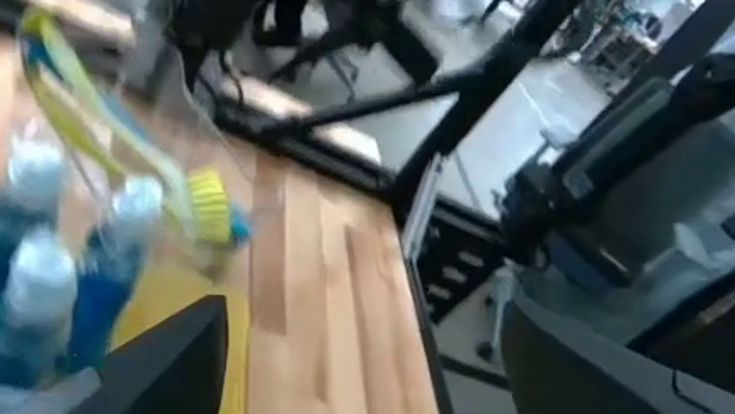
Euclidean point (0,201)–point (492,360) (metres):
2.16
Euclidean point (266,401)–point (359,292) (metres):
0.21
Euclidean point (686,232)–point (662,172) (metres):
0.26
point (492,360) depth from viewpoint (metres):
2.23
